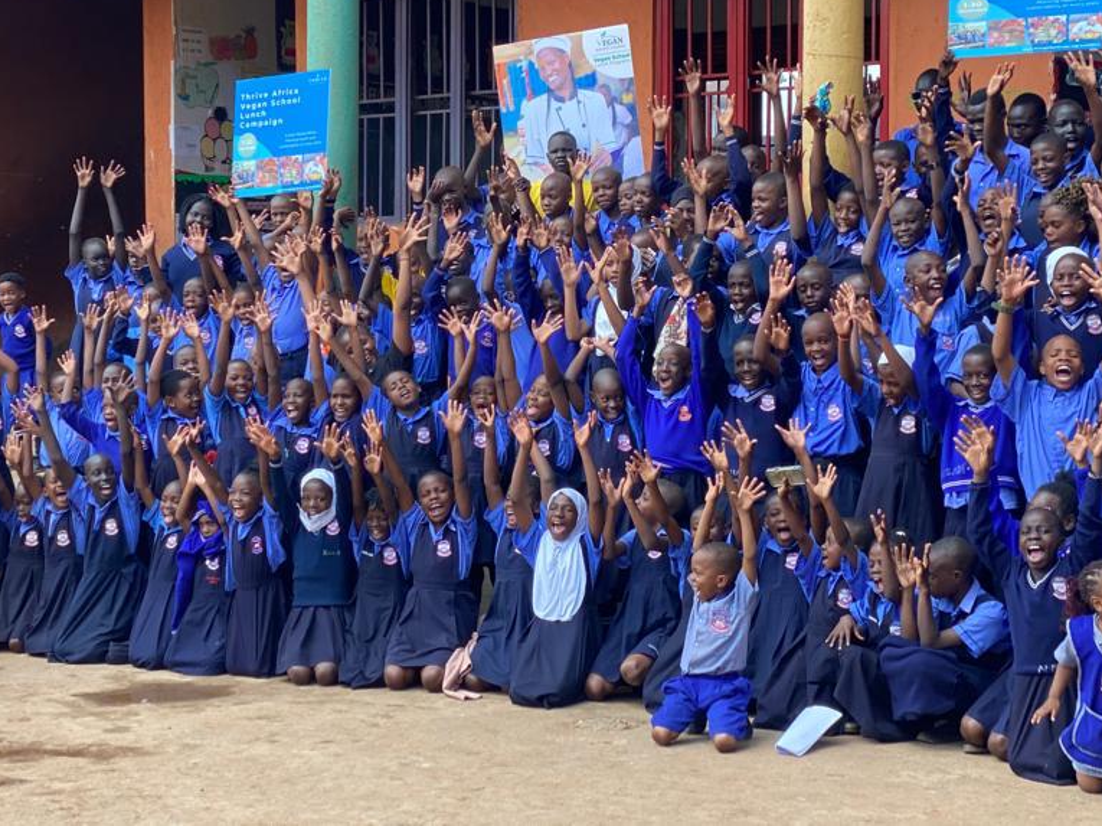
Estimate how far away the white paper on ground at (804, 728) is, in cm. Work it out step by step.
Opposite edges: (781, 754), (831, 707)
True span ≈ 23.0 cm
Span in pixels = √((831 − 781)² + (754 − 707)²) = 69 px
Focal length ≈ 2010 px
Depth = focal length × true span ÷ span in pixels = 2010 × 23.0 ÷ 69 = 670.0 cm
